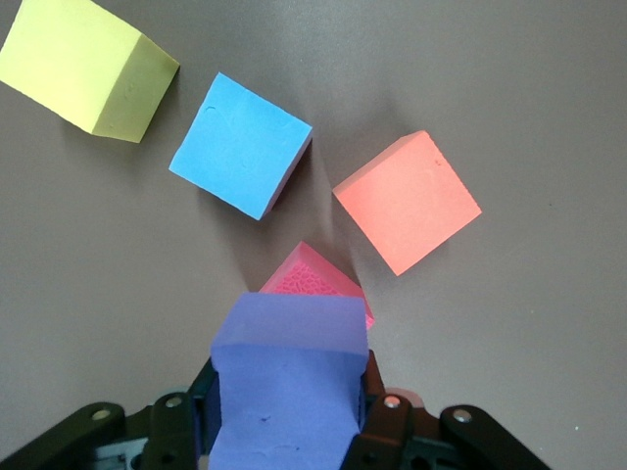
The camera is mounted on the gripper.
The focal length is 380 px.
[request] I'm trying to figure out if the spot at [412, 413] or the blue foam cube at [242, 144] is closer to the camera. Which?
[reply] Looks like the spot at [412, 413].
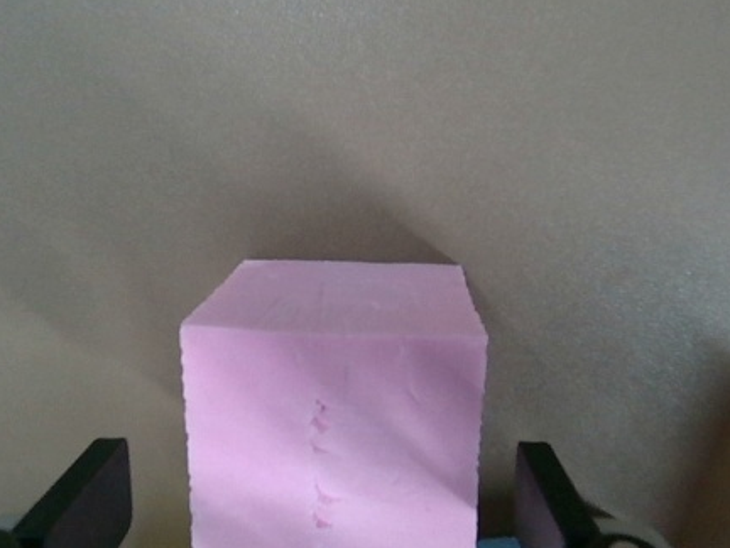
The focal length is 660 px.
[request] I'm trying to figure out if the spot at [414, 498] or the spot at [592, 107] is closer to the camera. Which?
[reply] Looks like the spot at [414, 498].
